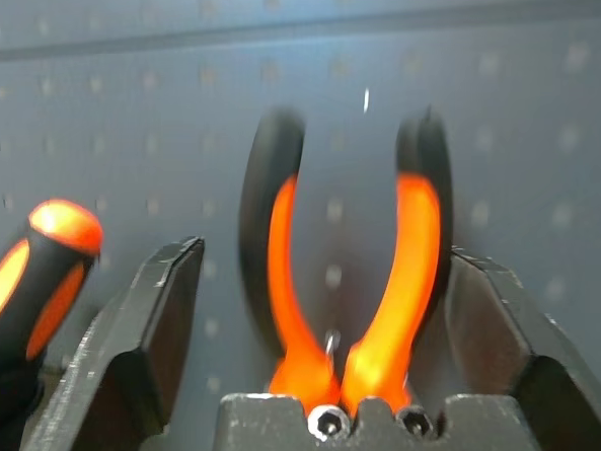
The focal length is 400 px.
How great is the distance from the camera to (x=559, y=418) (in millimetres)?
77

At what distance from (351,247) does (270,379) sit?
0.063 meters

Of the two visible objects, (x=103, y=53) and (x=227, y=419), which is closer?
(x=227, y=419)

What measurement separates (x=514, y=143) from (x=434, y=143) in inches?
1.71

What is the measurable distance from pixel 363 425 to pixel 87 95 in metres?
0.172

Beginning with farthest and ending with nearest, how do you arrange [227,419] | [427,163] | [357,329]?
[357,329] → [427,163] → [227,419]

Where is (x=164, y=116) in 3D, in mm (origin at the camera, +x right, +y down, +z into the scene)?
(-55, -45, 162)

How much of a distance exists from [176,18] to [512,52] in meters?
0.123

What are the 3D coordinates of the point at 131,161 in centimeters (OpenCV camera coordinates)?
(-7.1, -2.7, 16.7)

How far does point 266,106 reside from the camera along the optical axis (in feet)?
0.498

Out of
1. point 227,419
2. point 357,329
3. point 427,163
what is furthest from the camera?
point 357,329

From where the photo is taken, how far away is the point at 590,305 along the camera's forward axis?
0.131 metres

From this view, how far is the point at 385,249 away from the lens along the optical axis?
0.145m

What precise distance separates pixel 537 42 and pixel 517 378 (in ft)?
0.346

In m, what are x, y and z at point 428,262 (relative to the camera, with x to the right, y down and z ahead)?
(0.035, 0.010, 0.110)

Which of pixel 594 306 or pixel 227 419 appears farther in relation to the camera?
pixel 594 306

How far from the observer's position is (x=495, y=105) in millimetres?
134

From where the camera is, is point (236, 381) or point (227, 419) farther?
point (236, 381)

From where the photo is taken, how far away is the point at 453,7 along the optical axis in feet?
0.443

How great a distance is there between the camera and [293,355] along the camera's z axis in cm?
11.5

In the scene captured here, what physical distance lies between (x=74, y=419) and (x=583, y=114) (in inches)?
6.11

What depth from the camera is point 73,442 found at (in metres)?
0.058

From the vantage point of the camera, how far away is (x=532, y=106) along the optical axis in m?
0.131
